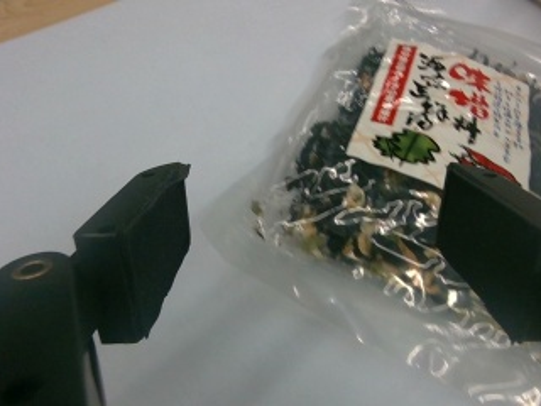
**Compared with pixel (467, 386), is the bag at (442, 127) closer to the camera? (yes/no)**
No

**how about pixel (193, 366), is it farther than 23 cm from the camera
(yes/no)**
No

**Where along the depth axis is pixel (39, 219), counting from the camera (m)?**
0.193 m

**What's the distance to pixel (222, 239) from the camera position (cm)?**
19.4 cm

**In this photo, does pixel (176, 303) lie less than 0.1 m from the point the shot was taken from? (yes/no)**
No

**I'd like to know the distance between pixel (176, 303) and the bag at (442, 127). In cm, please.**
17.2 cm

